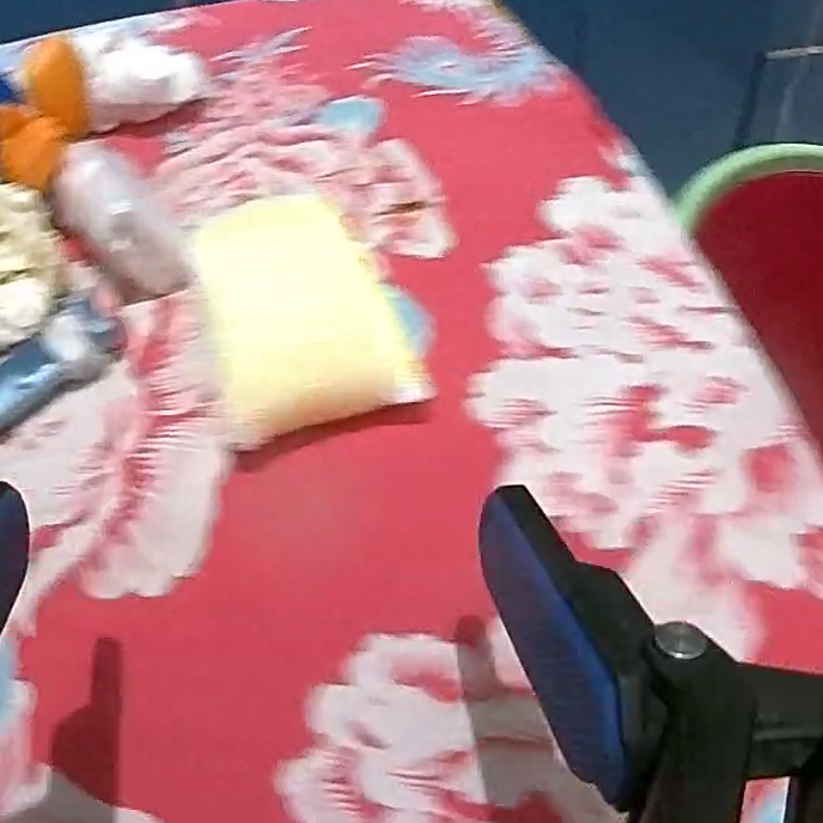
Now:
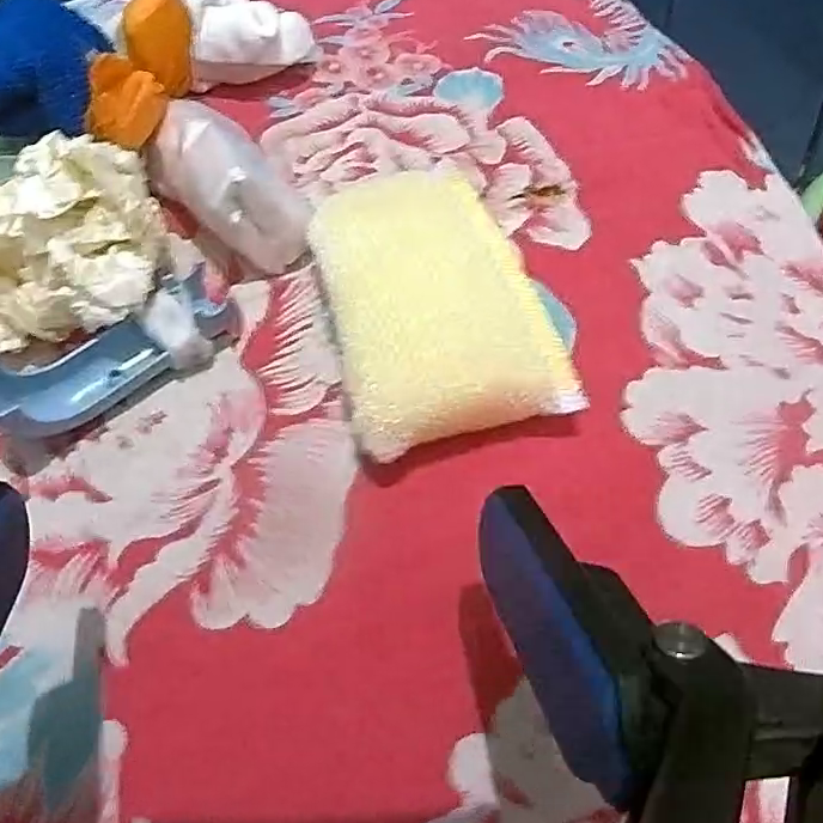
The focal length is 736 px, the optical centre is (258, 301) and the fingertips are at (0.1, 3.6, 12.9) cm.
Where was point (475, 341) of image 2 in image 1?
[336, 344]
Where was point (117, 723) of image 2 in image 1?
[27, 683]
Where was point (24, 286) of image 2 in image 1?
out of view
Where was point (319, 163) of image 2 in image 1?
[208, 192]
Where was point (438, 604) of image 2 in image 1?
[300, 573]
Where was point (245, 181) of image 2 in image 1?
[128, 213]
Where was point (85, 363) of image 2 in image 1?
out of view
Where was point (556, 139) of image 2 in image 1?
[427, 157]
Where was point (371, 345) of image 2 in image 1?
[241, 351]
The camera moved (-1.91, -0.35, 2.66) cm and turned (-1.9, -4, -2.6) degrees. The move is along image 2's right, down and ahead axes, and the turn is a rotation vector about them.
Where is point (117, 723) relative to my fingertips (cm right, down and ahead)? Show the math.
In image 1: (27, 683)
Lens distortion: large, but it mostly cancels out here
Corrected for the turn = (27, 683) rotated by (1.9, 4, 2.6) degrees = (70, 636)
Disparity in y = 636 - 723 = -87 px
Pixels from centre = 636 - 301 = 335 px
Depth = (focal length × move down - pixels from centre × move ahead) / disparity = (736 × (-0.35) - 335 × 2.66) / (-87) = (-257.6 - 891.1) / (-87) = -1148.7 / (-87) = 13.2 cm
Right of the camera ≈ -2.9 cm
Down from the camera ≈ 8.7 cm
From the fingertips = (right, down, depth) - fingertips = (-2.9, 8.7, 13.2) - (0.1, 3.6, 12.9) = (-3.0, 5.1, 0.3) cm
Would closing now pinch that exact spot? no
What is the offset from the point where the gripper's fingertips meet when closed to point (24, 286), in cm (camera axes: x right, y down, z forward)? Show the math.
In image 1: out of view, so can't triangulate
Estimated depth ≈ 19.2 cm
Right of the camera ≈ -6.3 cm
Down from the camera ≈ -0.4 cm
From the fingertips = (right, down, depth) - fingertips = (-6.3, -0.4, 19.2) - (0.1, 3.6, 12.9) = (-6.4, -4.0, 6.3) cm
Would closing now pinch that exact spot? no
